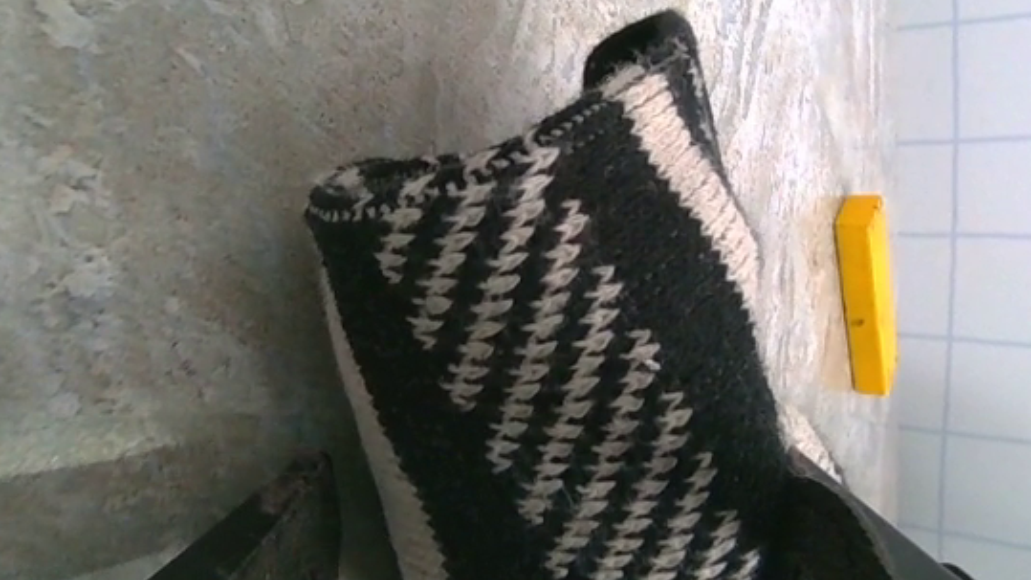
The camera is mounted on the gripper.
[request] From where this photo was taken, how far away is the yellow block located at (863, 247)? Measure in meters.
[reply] About 0.322m.
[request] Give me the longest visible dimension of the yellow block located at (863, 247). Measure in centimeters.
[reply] About 9.5cm.
